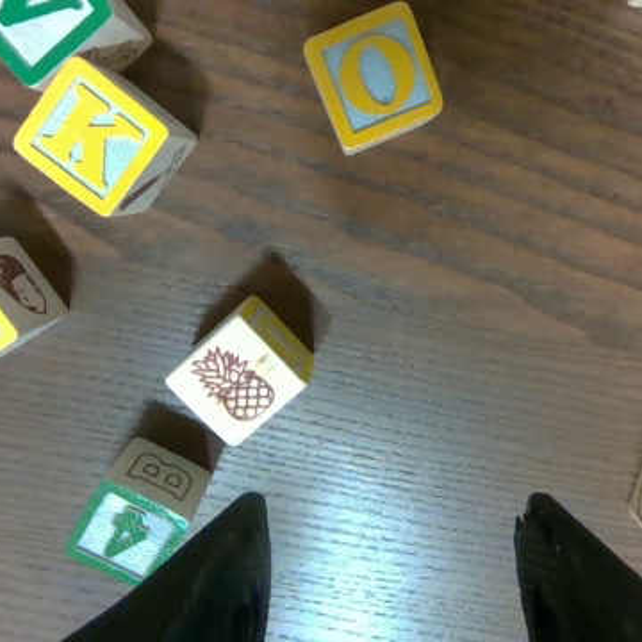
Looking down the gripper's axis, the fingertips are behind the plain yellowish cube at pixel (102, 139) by 8.4 centimetres.
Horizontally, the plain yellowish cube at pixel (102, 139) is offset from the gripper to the left.
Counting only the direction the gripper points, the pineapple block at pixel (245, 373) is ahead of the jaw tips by 7.2 centimetres.
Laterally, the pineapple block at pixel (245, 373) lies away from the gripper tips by 4.1 centimetres left.
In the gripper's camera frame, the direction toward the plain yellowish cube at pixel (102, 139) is up.
